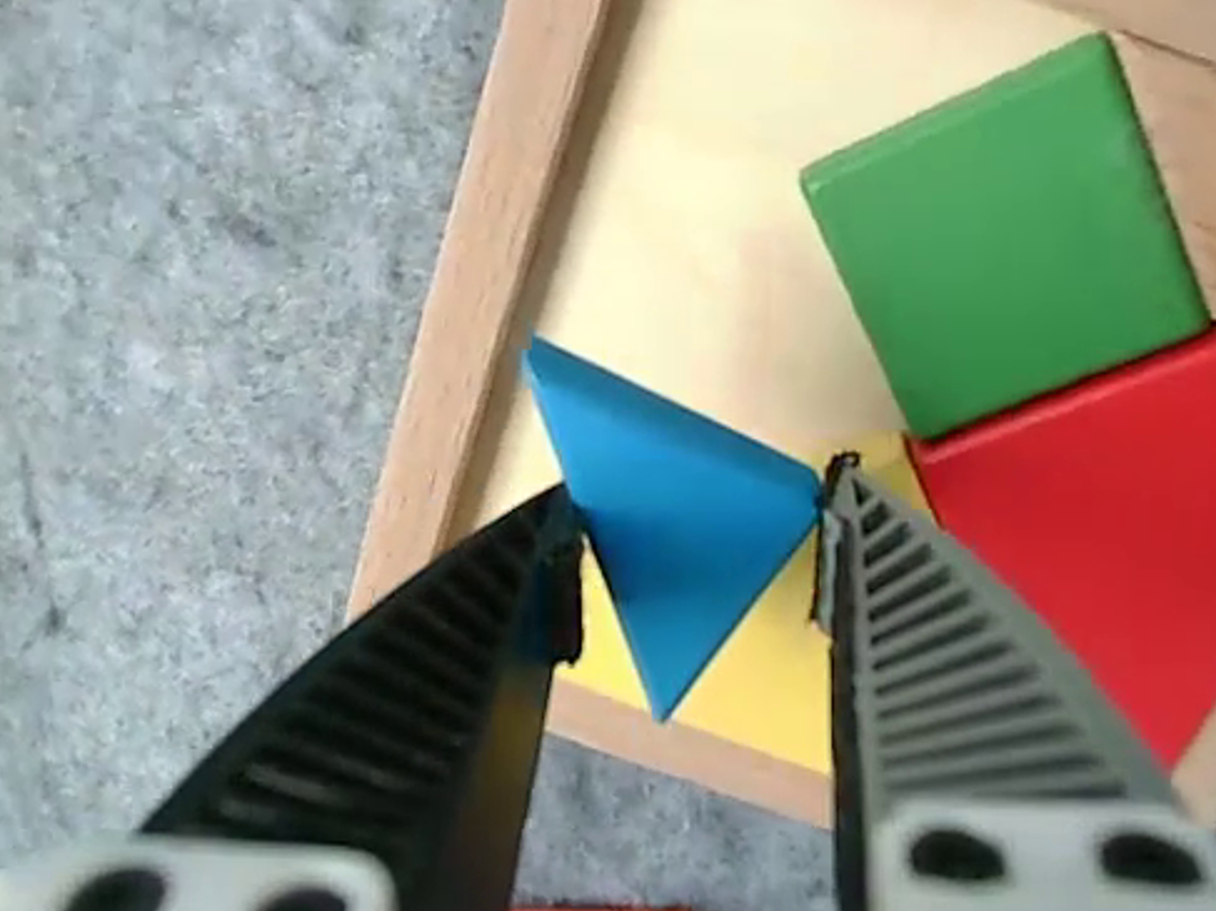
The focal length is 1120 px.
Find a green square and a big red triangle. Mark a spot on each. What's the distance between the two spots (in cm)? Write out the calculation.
Green square: pixel (1002, 238), depth: about 12.6 cm
Big red triangle: pixel (1177, 502), depth: about 13.5 cm
Offset across the image: about 3.9 cm
Depth offset = 13.5 - 12.6 = 0.9 cm
Total distance = sqrt(offset across the image^2 + depth offset^2) = sqrt(3.9^2 + 0.9^2) = 4.0 cm
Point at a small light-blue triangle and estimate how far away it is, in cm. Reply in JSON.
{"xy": [657, 475], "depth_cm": 11.8}
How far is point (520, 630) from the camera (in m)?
0.106
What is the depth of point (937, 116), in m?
0.123
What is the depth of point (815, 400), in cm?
14.4
